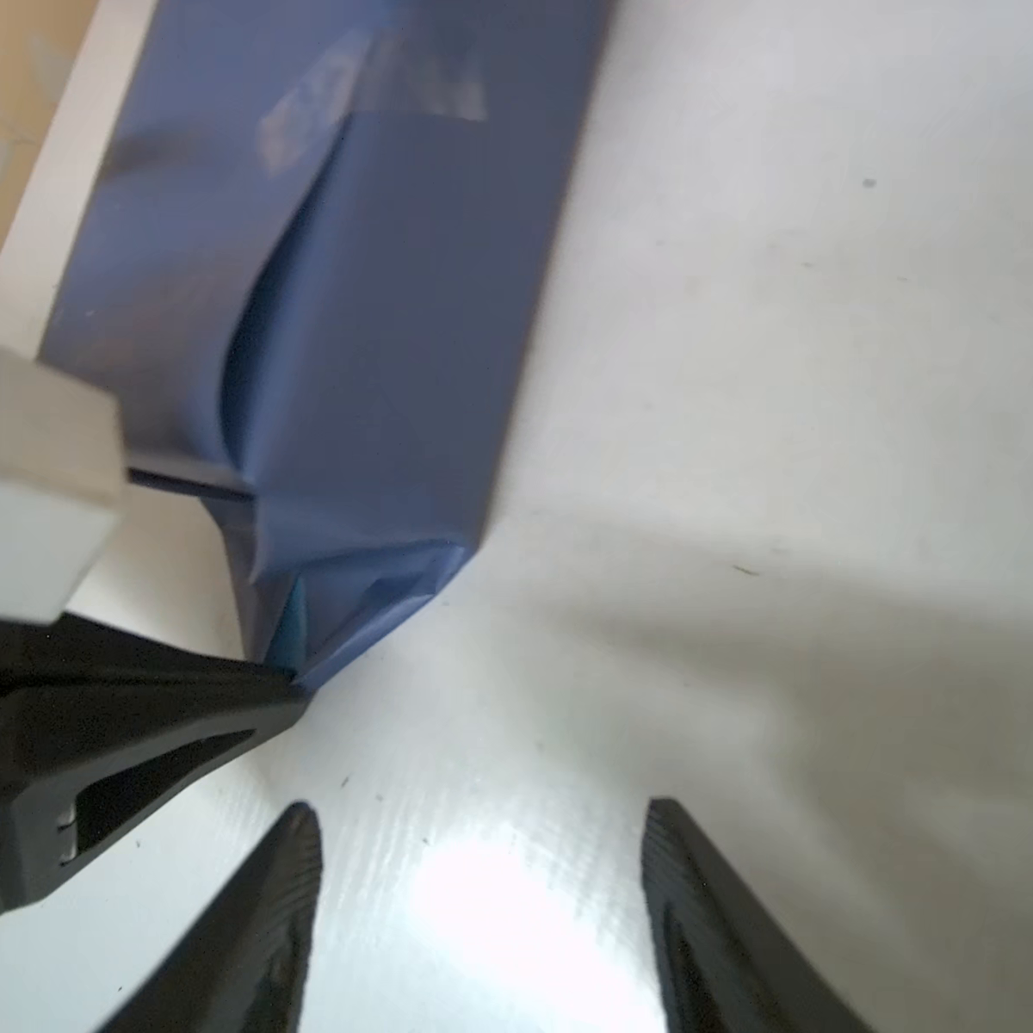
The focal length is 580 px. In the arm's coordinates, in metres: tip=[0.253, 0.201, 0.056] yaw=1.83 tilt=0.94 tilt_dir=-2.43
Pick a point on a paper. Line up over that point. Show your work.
Paper: at (380, 375)
Going straight down, the gripper lands at: (579, 800)
Error right in the image ≈ -0.020 m
Error up in the image ≈ 0.083 m
Image right, in the arm's axes = (cos(yaw), sin(yaw)) = (cos(1.83), sin(1.83)) = (-0.256, 0.967)
Image up, in the arm's axes = (-sin(yaw), cos(yaw)) = (-0.967, -0.256)
Move = error right × image right + error up × image up = -0.020 × (-0.256, 0.967) + 0.083 × (-0.967, -0.256) = (-0.075, -0.041) m
Goal = tip + move = (0.253, 0.201) + (-0.075, -0.041) = (0.178, 0.160) m
Distance to move = √((-0.075)² + (-0.041)²) = 0.085 m
Lined up to begin with (within 0.02 m)? 0.085 ≥ 0.02, so no
